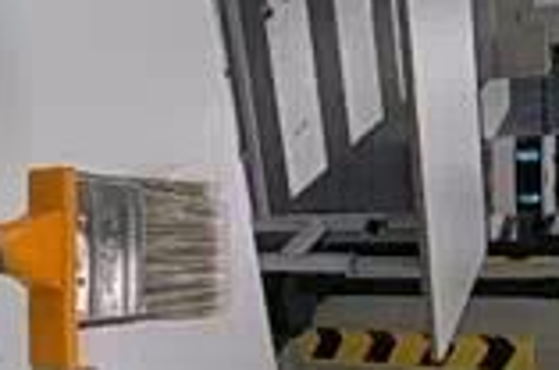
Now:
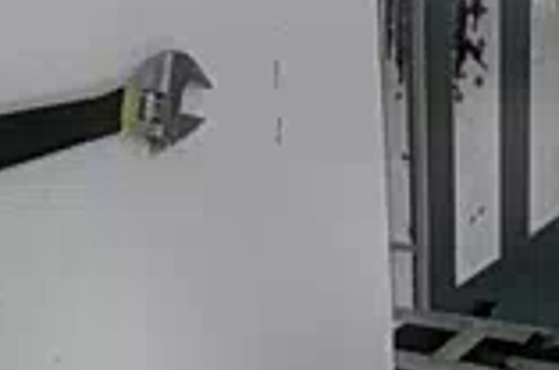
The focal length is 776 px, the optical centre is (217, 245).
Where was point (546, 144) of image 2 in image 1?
[355, 55]
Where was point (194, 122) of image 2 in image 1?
out of view
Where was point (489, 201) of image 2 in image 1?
[311, 114]
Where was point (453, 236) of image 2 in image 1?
[282, 150]
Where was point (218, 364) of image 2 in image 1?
hidden
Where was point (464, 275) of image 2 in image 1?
[297, 186]
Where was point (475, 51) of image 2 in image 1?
out of view
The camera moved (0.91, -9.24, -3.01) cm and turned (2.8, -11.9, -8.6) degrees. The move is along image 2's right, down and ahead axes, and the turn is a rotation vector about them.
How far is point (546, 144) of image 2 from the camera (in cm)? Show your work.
Match in image 1: (355, 55)
Lens distortion: small
Without the rotation = (355, 55) rotated by (-2.8, 11.9, 8.6) degrees = (554, 120)
Shift in y = 120 - 144 = -24 px
Pixels from centre = 120 - 245 = -125 px
Depth = (focal length · move down - pixels from centre · move ahead) / shift = (776 · (-9.24) - (-125) · (-3.01)) / (-24) = (-7170.24 - 376.25) / (-24) = -7546.49 / (-24) = 314.4 cm
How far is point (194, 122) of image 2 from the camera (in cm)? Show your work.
Match in image 1: out of view, so can't triangulate
Depth ≈ 42.4 cm
